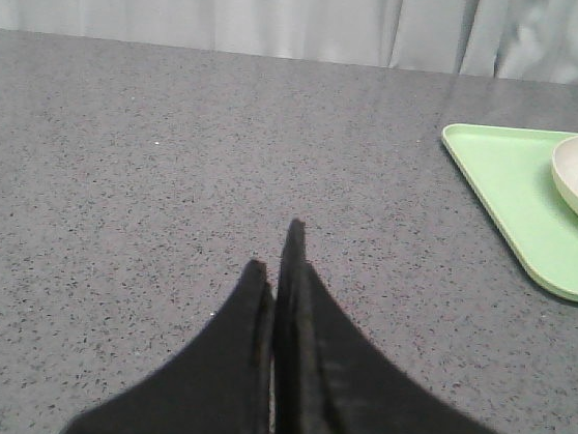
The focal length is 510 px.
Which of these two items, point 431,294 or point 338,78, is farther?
point 338,78

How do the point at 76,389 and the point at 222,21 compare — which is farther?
the point at 222,21

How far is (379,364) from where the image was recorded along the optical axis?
0.261ft

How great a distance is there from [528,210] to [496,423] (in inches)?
9.20

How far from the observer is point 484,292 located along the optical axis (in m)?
0.377

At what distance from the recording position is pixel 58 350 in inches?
11.63

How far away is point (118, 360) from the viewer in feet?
0.967

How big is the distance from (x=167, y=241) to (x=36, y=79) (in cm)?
32.6

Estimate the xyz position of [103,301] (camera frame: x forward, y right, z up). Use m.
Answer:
(0.327, -0.118, -0.054)

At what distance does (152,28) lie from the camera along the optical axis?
27.29 inches

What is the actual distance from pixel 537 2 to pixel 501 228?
0.452 meters

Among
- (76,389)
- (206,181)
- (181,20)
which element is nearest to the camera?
(76,389)

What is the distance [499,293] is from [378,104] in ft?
1.068

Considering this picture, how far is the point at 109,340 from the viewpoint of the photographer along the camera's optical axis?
0.305m

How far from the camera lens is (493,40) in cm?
73.3

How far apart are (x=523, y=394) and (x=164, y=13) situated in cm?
61.5

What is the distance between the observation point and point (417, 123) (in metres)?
0.599

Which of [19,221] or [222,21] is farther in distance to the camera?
[222,21]

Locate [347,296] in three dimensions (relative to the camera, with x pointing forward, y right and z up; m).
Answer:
(0.357, 0.040, -0.055)

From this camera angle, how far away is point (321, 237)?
0.405 meters

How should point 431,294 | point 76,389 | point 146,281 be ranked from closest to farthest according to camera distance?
point 76,389
point 146,281
point 431,294

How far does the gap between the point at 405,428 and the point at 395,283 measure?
1.039 ft

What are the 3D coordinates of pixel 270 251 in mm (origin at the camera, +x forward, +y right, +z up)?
(384, -14, -26)
